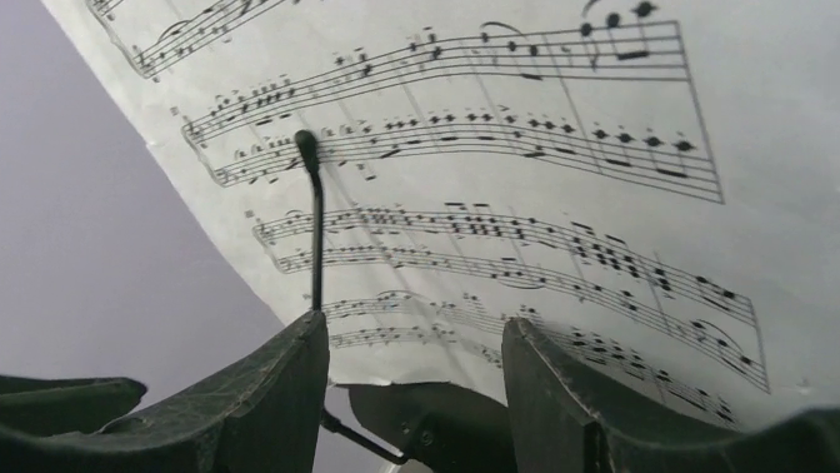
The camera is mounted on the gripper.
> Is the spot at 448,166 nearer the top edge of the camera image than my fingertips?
Yes.
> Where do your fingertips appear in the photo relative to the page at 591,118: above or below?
Below.
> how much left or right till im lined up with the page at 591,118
3.0 cm right.
